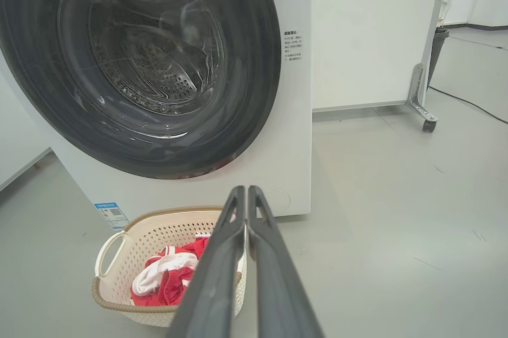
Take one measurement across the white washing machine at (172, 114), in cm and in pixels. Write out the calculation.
Physical span ≈ 60.9 cm
Edge pixels: (29, 114), (311, 114)
Apparent span = 311 − 29 = 282 px
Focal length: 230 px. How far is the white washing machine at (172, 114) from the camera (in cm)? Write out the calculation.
Depth = focal length × physical span / apparent span = 230 × 60.9 / 282 = 49.7 cm
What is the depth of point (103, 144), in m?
0.50
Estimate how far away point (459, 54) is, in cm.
157.9
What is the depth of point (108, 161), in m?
0.52
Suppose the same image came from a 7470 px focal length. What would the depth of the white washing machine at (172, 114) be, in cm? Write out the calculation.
Depth = focal length × physical span / apparent span = 7470 × 60.9 / 282 = 1613.2 cm
